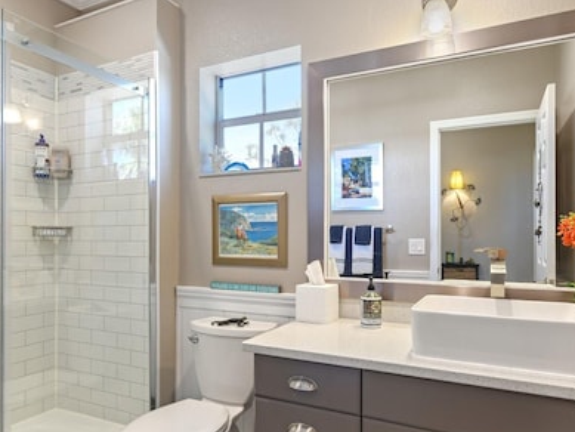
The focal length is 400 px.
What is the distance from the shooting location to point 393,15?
1785 mm

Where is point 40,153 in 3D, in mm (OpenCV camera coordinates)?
(-1411, -351, 2365)

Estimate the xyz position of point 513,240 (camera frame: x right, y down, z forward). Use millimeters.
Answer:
(886, 99, 1518)

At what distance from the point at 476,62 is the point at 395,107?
14.0 inches

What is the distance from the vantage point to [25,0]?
247cm

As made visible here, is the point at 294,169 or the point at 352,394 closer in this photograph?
the point at 352,394

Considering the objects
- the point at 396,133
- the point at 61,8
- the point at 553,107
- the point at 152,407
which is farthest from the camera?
the point at 61,8

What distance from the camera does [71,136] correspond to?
97.6 inches

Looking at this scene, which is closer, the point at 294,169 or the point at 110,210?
the point at 294,169

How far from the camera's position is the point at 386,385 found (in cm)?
117

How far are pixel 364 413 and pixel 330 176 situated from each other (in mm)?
1051

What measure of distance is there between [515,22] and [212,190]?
5.16 ft

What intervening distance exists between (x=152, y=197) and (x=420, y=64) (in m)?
1.52

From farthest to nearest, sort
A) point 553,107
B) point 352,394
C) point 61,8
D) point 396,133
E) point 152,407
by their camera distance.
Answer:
1. point 61,8
2. point 152,407
3. point 396,133
4. point 553,107
5. point 352,394

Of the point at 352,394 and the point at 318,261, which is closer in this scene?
the point at 352,394

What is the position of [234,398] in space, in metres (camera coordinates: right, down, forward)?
(-0.24, 0.82, 1.74)

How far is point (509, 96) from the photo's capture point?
1568mm

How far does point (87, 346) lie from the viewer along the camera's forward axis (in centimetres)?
238

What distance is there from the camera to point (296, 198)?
1.96m

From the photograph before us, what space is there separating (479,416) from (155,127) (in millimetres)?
2030

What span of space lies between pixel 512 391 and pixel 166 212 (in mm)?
1841

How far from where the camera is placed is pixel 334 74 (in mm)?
1878

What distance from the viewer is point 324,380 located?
126 centimetres
